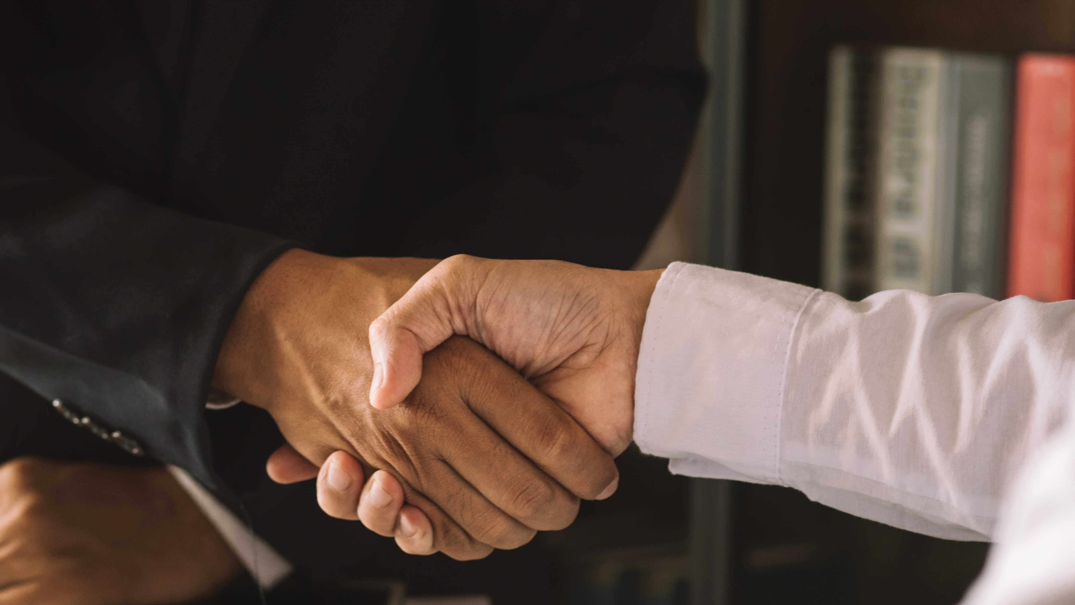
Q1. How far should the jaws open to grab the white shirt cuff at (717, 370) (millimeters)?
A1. About 64 millimeters across.

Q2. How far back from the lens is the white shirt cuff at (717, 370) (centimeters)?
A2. The depth is 87.5 centimeters.

